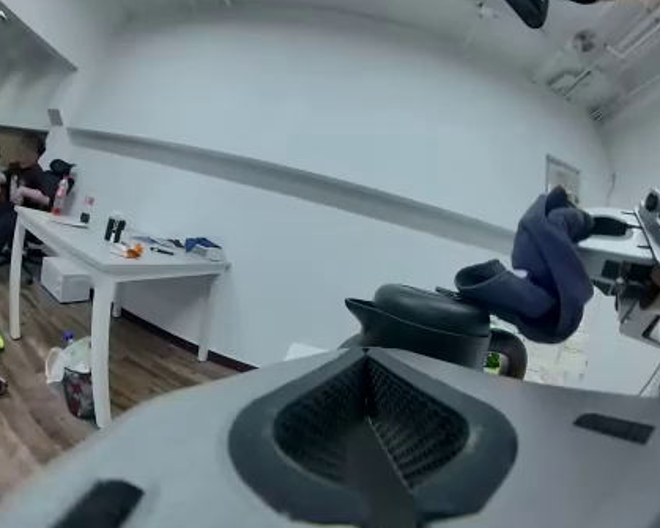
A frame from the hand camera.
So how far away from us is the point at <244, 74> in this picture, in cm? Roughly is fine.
156 cm.
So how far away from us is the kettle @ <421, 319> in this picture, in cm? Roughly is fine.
15 cm.
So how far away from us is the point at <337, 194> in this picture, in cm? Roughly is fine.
159 cm.
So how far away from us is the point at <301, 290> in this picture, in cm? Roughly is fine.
164 cm.
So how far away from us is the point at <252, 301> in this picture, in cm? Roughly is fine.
167 cm.
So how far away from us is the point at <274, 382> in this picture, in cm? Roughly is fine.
9 cm.
